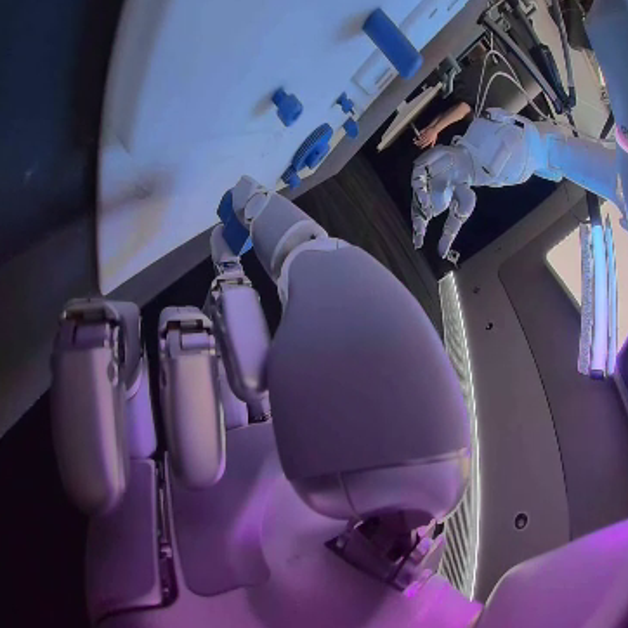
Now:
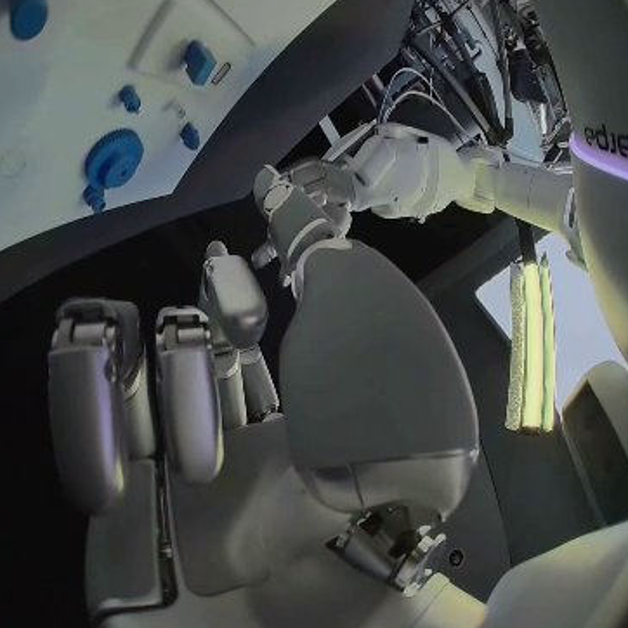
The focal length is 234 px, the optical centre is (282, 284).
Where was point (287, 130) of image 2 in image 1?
[387, 110]
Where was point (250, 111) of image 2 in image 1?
[377, 102]
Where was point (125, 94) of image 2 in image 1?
[341, 100]
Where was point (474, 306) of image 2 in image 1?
[543, 268]
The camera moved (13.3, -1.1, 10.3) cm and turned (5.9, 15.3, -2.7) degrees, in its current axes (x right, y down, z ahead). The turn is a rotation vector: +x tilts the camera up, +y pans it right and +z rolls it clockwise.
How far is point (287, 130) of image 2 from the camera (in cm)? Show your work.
Match in image 1: (387, 110)
Lens distortion: too large to triangulate
Estimated depth ~ 52.4 cm
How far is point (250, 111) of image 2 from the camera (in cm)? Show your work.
Match in image 1: (377, 102)
Lens distortion: too large to triangulate
Estimated depth ~ 33.0 cm
